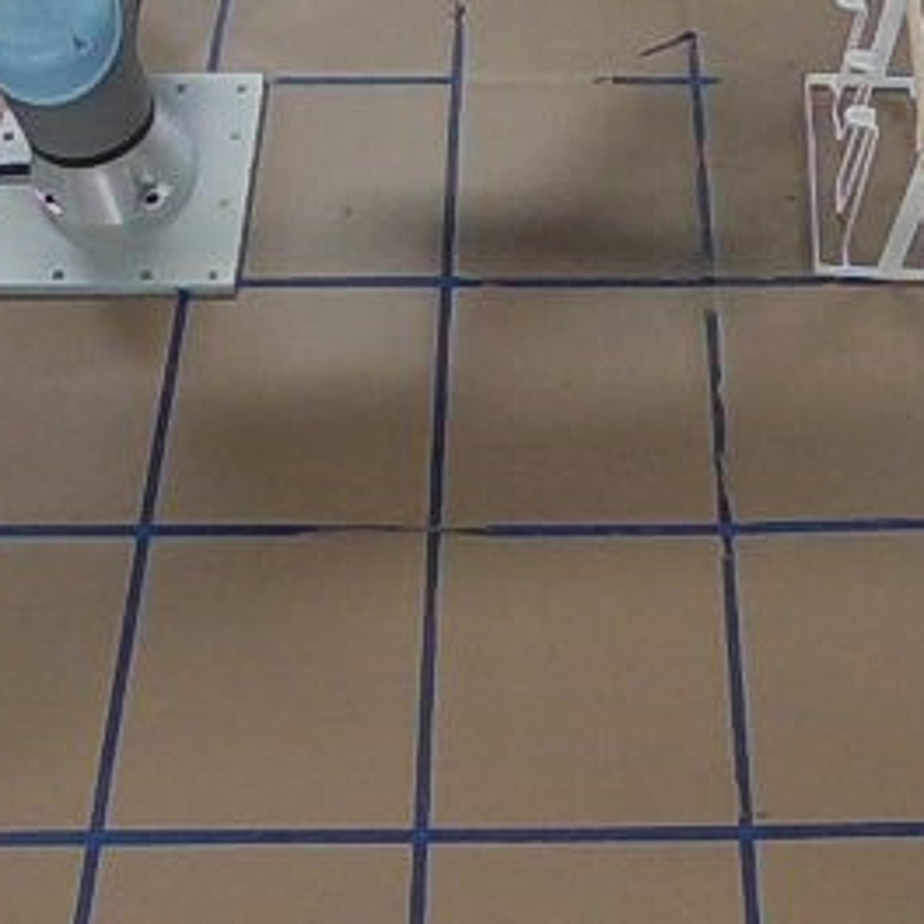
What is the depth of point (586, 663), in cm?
100.5
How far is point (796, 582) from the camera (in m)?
1.035
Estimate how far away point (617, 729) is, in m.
0.982
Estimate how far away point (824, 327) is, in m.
1.152
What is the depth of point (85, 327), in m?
1.158
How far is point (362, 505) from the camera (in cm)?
107.5
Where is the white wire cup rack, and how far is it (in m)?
(887, 169), 1.228 m
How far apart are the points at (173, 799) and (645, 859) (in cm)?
35.2
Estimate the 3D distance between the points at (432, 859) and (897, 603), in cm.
40.7
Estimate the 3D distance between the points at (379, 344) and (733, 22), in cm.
51.2
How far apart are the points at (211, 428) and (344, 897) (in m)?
0.403
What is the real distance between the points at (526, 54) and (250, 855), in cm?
78.8
